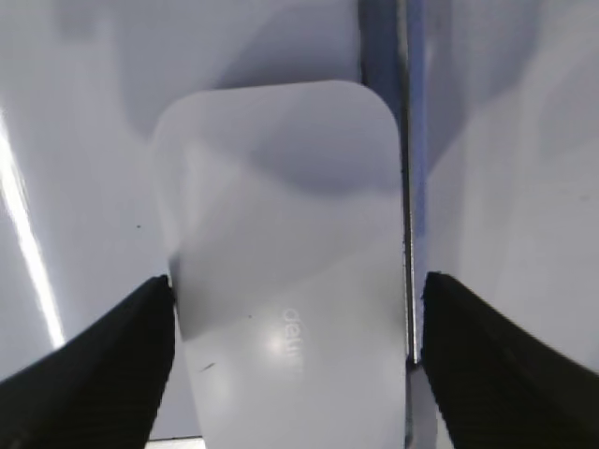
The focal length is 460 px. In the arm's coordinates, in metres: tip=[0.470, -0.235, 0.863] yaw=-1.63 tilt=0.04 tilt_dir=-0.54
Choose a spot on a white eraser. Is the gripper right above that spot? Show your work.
White eraser: pixel (285, 253)
Going straight down, the gripper lands at: (296, 294)
Error right in the picture ≈ -0.003 m
Error up in the picture ≈ 0.012 m
Picture right, in the arm's axes = (cos(yaw), sin(yaw)) = (cos(-1.63), sin(-1.63)) = (-0.059, -0.998)
Picture up, in the arm's axes = (-sin(yaw), cos(yaw)) = (0.998, -0.059)
Move = error right × picture right + error up × picture up = -0.003 × (-0.059, -0.998) + 0.012 × (0.998, -0.059) = (0.012, 0.002) m
Target = tip + move = (0.470, -0.235) + (0.012, 0.002) = (0.482, -0.233) m
Length of the move = √(0.012² + 0.002²) = 0.012 m
Lined up (within 0.02 m)? 0.012 < 0.02, so yes
